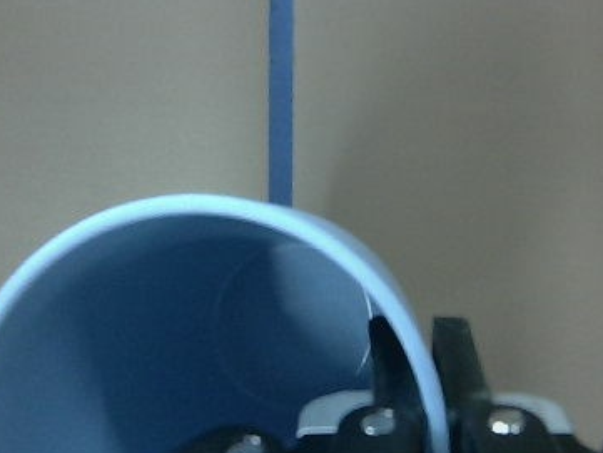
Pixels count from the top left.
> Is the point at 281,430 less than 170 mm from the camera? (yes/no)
no
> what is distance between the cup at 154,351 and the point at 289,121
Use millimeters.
123 mm
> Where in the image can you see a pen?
I'd need a view that shows the pen, and this one doesn't.
